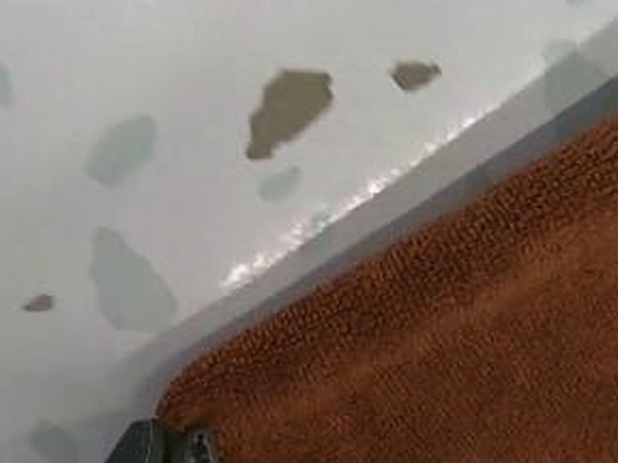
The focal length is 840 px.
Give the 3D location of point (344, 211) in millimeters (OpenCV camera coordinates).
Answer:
(6, -3, 156)

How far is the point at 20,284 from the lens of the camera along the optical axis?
142mm

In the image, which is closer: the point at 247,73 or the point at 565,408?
the point at 247,73

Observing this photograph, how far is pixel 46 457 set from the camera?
0.490 feet

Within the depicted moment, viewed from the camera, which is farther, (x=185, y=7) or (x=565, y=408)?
(x=565, y=408)

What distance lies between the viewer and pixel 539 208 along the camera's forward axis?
6.26 inches

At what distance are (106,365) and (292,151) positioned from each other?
5.1 cm

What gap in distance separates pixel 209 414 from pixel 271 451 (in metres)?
0.014

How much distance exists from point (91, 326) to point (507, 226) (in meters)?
0.078

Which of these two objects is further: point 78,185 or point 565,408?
point 565,408

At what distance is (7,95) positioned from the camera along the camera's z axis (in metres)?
0.135

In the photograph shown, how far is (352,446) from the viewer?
0.160 meters

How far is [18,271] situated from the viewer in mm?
141

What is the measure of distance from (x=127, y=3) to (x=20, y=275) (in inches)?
1.95

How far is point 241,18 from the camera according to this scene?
0.144 m

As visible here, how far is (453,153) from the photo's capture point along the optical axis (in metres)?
0.159

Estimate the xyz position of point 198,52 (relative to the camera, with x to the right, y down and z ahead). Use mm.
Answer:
(-19, -30, 143)

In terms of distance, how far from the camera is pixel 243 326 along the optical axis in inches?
6.09

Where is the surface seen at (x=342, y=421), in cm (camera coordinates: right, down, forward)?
(0.6, 3.6, 15.8)

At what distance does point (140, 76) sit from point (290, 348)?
0.055 metres

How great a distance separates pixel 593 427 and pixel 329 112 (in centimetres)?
8.3
